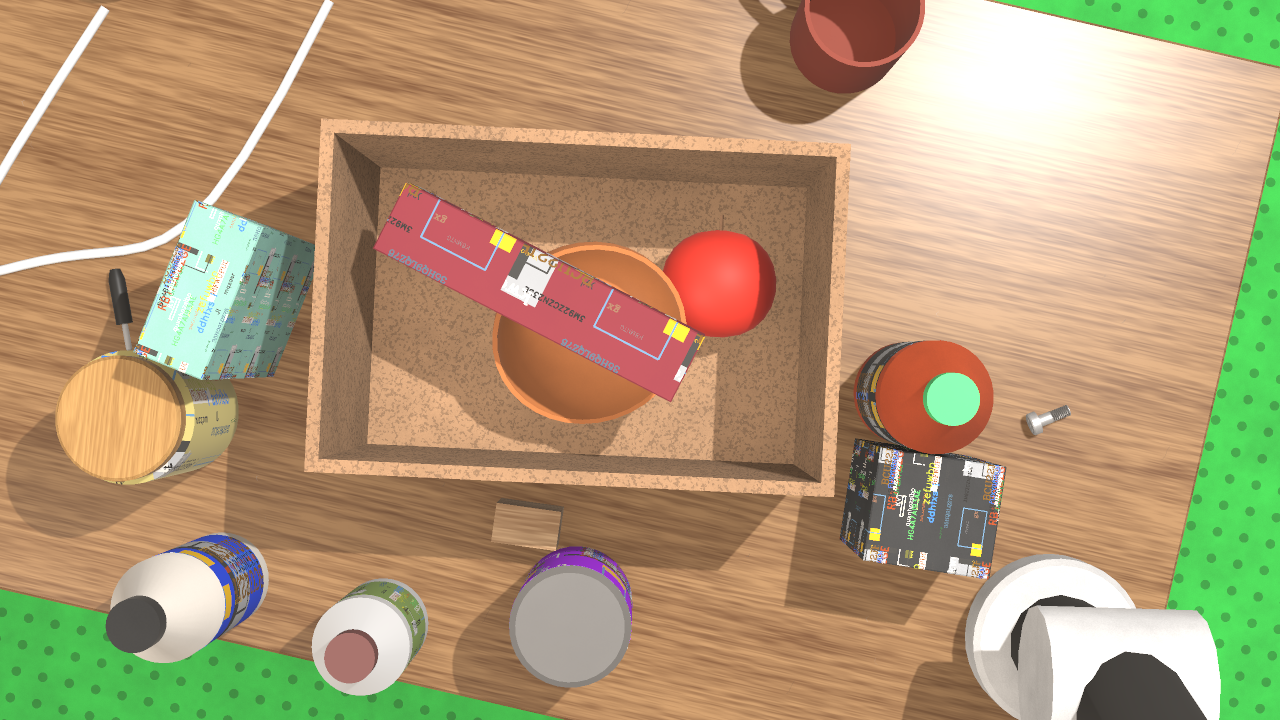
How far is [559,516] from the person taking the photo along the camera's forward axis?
3.485ft

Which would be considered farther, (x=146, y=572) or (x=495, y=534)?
(x=495, y=534)

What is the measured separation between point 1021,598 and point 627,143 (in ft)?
1.31

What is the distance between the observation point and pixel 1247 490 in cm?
192.1

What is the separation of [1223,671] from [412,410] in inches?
47.88

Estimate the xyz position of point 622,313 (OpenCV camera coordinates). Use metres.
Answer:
(-0.010, -0.027, 0.958)

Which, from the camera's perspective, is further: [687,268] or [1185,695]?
[687,268]

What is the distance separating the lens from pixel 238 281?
920 millimetres

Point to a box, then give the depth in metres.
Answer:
(922, 509), 0.983 metres

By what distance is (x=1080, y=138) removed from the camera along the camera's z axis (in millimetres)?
1101

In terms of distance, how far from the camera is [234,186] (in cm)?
110.1

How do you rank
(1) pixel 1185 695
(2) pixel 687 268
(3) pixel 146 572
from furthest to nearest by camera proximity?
(2) pixel 687 268 → (3) pixel 146 572 → (1) pixel 1185 695

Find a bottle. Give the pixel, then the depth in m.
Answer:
(924,395), 0.938 m

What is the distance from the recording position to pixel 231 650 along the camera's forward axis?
1.92 metres

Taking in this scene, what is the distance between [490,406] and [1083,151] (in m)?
0.43

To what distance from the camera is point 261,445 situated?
1101 millimetres

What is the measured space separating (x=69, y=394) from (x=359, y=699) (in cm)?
102.6

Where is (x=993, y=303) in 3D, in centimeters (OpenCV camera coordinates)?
(23.6, -3.8, 110.1)

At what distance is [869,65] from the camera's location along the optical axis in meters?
1.00
